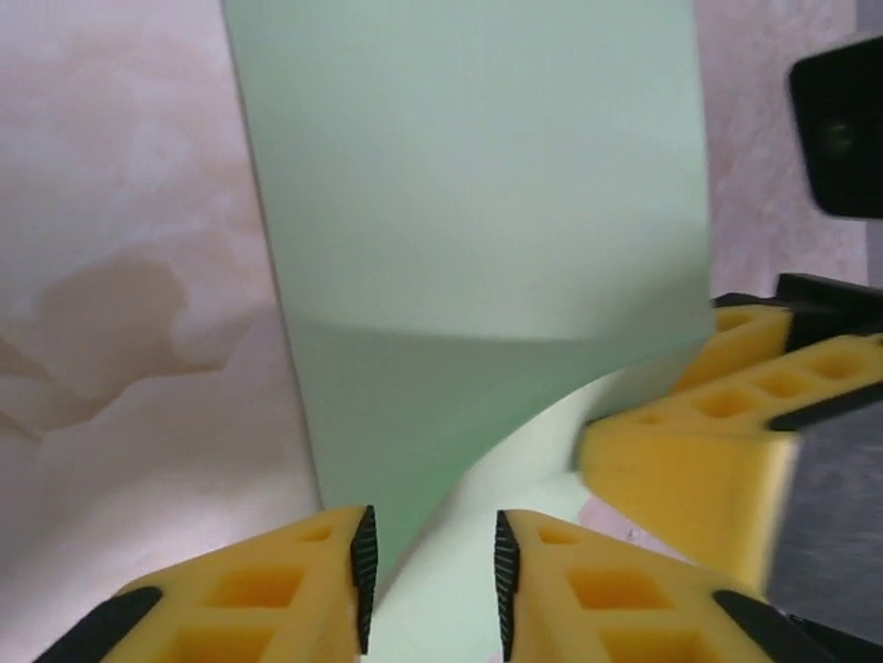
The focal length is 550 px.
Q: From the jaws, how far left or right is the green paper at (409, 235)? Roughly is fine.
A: left by 7mm
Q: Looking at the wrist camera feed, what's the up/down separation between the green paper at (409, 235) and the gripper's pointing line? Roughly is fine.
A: up by 36mm
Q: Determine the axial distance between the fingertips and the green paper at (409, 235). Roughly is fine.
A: 61mm
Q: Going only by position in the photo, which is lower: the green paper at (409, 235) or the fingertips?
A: the fingertips
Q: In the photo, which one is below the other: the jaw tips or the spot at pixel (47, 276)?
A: the jaw tips
